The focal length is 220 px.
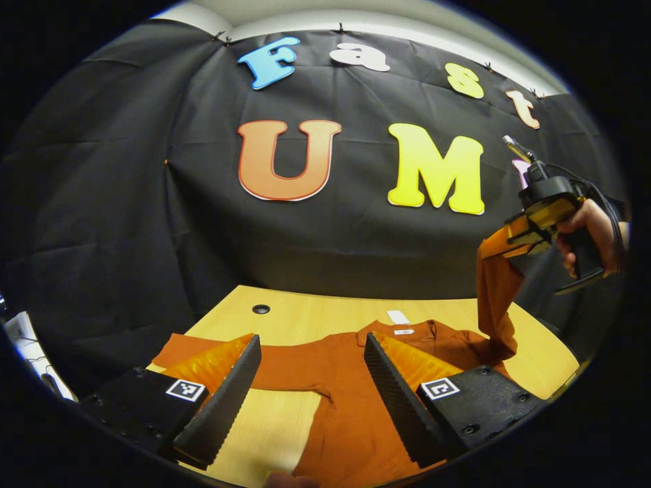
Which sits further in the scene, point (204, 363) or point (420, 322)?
point (420, 322)

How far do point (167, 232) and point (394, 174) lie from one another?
0.74 metres

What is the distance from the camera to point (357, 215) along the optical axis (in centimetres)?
62.1

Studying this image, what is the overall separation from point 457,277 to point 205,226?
88.1 centimetres

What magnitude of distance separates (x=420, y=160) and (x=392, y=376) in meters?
0.67

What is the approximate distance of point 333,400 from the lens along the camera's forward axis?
10.67 inches

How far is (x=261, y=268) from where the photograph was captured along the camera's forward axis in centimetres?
69.6

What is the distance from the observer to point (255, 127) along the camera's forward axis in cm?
57.5

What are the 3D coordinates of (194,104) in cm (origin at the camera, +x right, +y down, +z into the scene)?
(-46.4, -58.1, 51.4)

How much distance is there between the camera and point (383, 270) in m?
0.67

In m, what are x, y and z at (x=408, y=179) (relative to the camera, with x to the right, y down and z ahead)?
(0.252, -0.219, 0.596)

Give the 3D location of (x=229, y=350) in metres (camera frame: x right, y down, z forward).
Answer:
(-0.057, 0.073, 0.107)

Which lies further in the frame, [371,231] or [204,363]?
[371,231]

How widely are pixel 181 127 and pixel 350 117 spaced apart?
0.58 metres

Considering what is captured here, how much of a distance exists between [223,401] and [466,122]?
93.0 centimetres

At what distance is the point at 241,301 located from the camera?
0.61 metres

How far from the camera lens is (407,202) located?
611mm

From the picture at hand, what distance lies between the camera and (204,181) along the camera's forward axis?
0.58m

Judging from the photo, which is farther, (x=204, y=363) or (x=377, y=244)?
(x=377, y=244)

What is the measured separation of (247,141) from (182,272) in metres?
0.54

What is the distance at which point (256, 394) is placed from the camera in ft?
0.89
